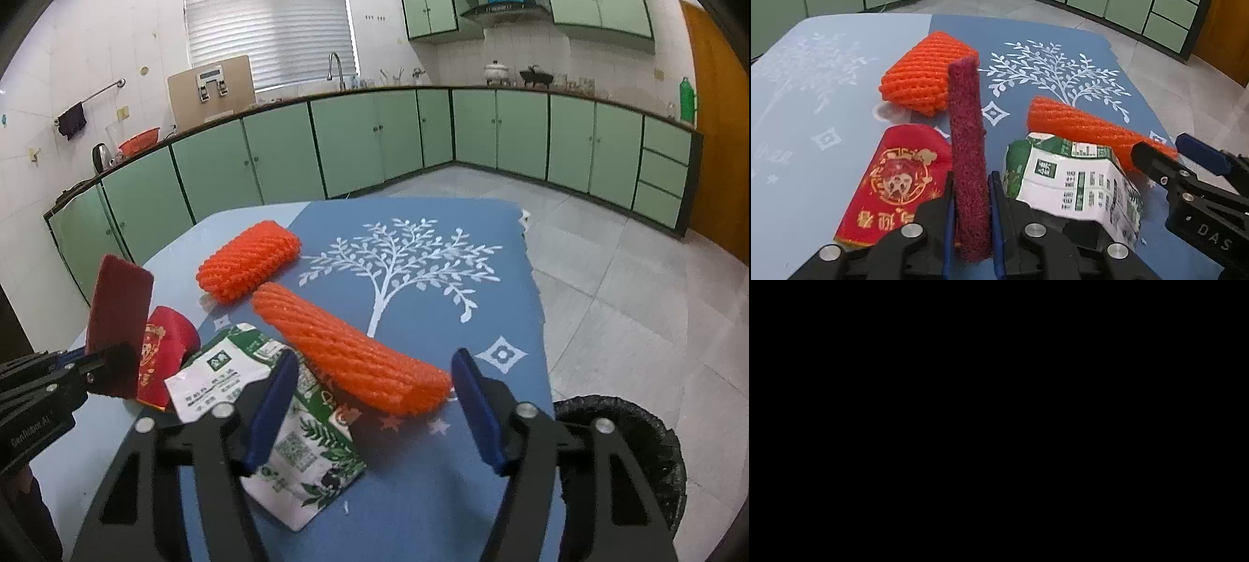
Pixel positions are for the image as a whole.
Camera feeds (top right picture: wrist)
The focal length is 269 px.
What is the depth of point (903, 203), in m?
0.15
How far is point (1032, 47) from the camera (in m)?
0.39
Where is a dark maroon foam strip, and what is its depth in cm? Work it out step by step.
Pixel: (967, 126)
Edges: (952, 160), (985, 158)
Size in pixels = sqrt((985 - 952)^2 + (160 - 158)^2) = 33 px
Actual size: about 1.1 cm
Distance from the camera = focal length * actual size / size in pixels = 269 * 1.1 / 33 = 9.0 cm
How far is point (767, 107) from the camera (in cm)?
24.0
